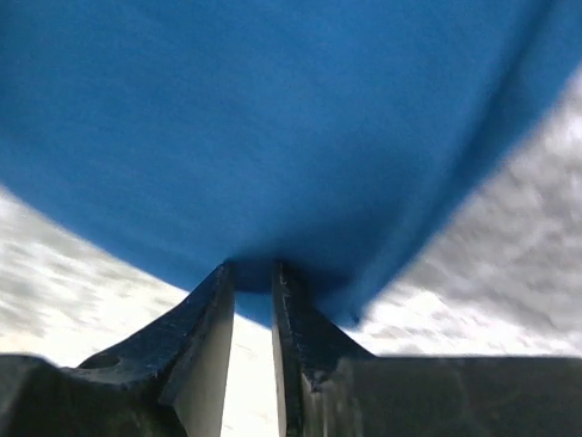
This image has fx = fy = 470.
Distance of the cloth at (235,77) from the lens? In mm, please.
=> about 128 mm
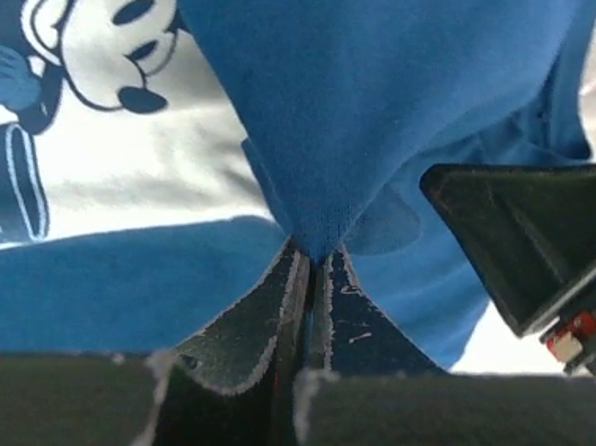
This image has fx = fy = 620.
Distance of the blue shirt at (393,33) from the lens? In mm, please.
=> about 197 mm
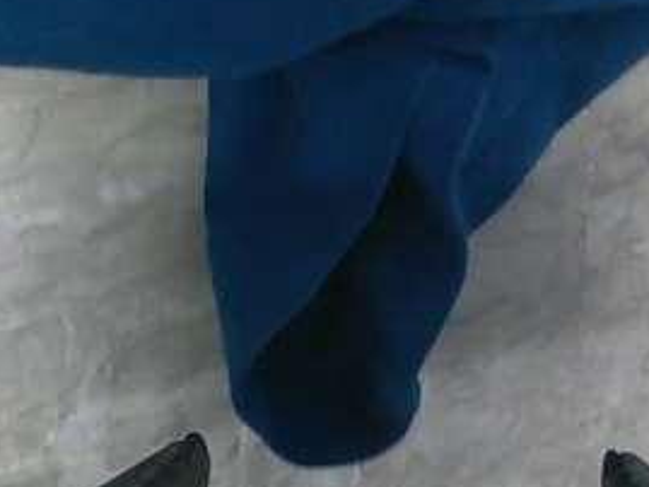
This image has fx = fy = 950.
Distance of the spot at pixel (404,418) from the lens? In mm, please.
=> about 187 mm
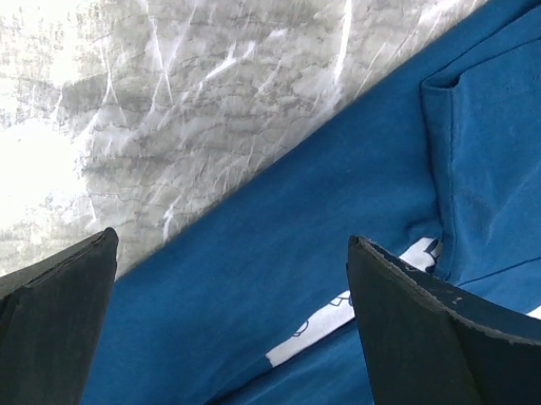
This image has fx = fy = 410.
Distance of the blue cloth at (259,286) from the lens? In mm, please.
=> about 239 mm
